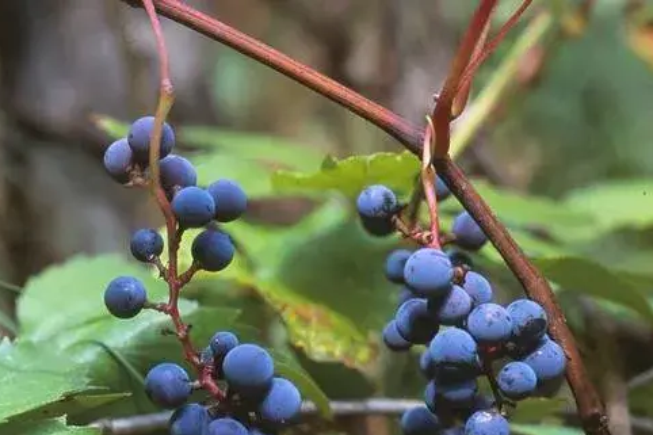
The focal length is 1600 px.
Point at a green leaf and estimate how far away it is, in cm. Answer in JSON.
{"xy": [75, 294], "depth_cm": 41.9}
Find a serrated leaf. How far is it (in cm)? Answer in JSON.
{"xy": [354, 175], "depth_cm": 39.2}
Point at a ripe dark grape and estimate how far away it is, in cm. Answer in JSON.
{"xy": [248, 369], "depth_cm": 28.7}
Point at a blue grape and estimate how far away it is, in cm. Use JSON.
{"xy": [428, 271], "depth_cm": 28.9}
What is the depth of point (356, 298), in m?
0.421
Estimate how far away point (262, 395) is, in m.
0.292
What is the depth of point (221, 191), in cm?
30.1
